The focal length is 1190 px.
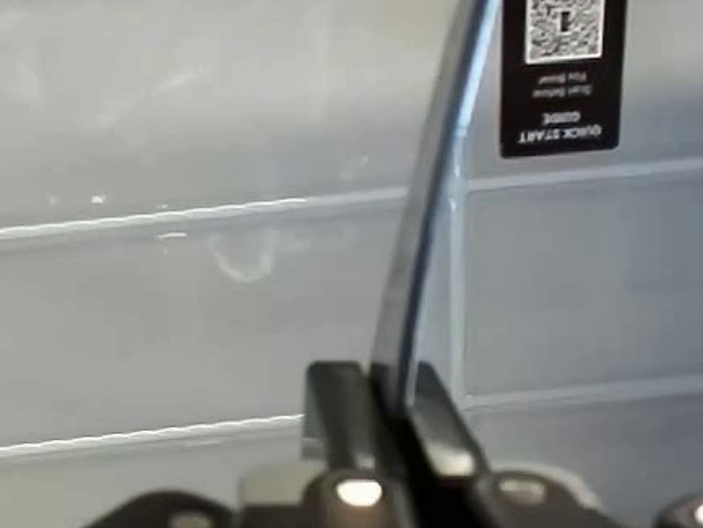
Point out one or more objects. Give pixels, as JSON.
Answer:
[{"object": "metal utensil", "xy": [461, 46]}]

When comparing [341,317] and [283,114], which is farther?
[341,317]

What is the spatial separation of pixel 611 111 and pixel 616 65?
1.9 centimetres

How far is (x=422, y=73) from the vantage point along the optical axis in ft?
1.663

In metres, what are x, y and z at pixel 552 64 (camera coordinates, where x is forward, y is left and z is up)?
(0.516, -0.080, 0.082)

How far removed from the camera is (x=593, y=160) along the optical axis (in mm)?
534

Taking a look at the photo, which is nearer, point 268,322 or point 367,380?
point 367,380

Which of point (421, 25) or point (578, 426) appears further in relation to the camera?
point (578, 426)

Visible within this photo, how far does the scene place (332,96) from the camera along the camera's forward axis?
0.502 metres

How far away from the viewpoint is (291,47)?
0.493 metres

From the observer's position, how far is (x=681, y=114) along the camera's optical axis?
1.755 feet

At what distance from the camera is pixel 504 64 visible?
0.512 meters

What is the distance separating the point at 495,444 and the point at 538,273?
0.278 feet

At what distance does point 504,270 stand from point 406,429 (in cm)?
39.5

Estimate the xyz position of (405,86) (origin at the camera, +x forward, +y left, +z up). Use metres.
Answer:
(0.507, -0.020, 0.073)

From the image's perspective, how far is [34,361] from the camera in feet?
1.681

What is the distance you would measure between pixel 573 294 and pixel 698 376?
7.5 centimetres

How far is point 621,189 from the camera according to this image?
21.29 inches
